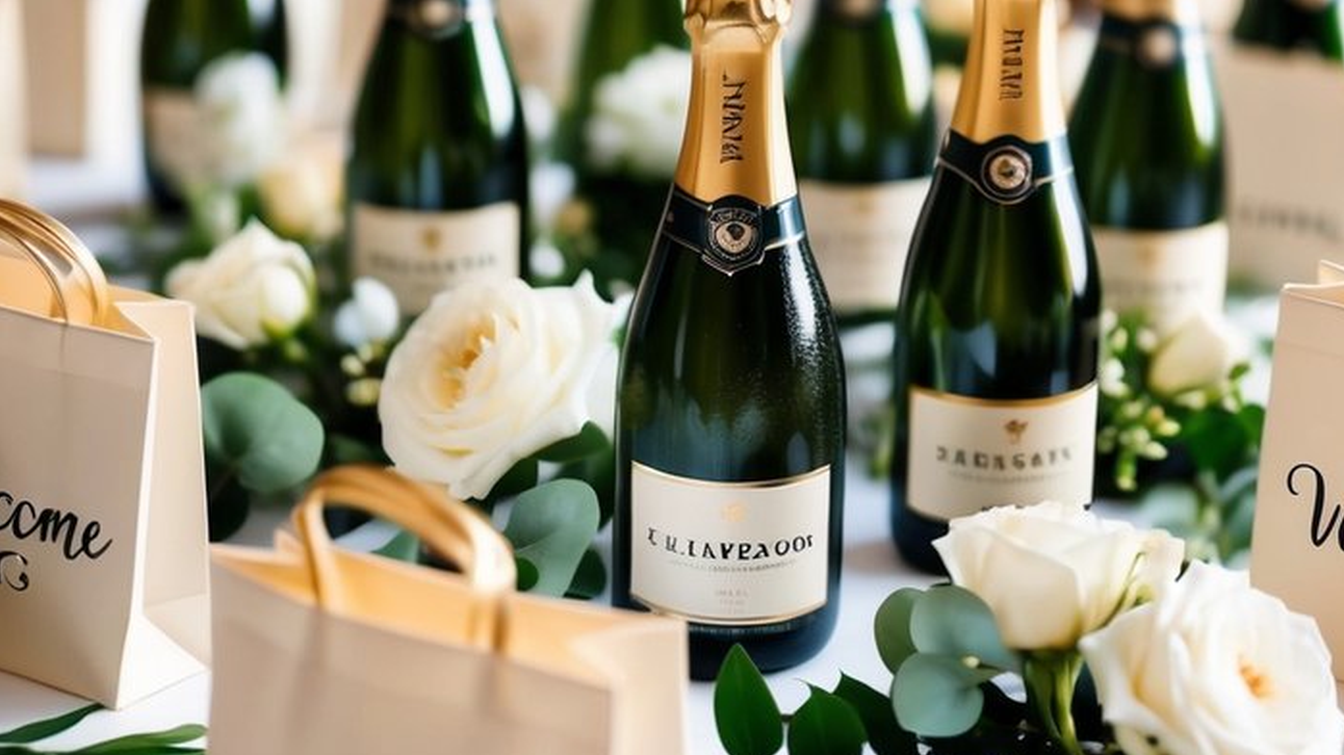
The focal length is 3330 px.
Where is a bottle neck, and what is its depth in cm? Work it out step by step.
Location: (736, 120)
Edges: (736, 195), (738, 27)
Span in the image = sqrt((738 - 736)^2 + (195 - 27)^2) = 168 px
True span ≈ 4.6 cm
Distance = focal length * true span / span in the image = 3330 * 4.6 / 168 = 91.2 cm
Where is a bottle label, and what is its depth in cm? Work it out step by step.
Location: (728, 546)
Edges: (630, 540), (827, 553)
Span in the image = sqrt((827 - 630)^2 + (553 - 540)^2) = 197 px
True span ≈ 5.3 cm
Distance = focal length * true span / span in the image = 3330 * 5.3 / 197 = 89.6 cm
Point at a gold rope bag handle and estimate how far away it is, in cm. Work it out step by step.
Location: (420, 522)
Edges: (305, 495), (515, 582)
Span in the image = sqrt((515 - 305)^2 + (582 - 495)^2) = 227 px
True span ≈ 5.1 cm
Distance = focal length * true span / span in the image = 3330 * 5.1 / 227 = 74.8 cm
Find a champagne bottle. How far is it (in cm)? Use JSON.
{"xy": [732, 349], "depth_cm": 91.9}
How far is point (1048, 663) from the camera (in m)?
0.835
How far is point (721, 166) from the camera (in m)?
0.912
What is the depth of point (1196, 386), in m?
1.044
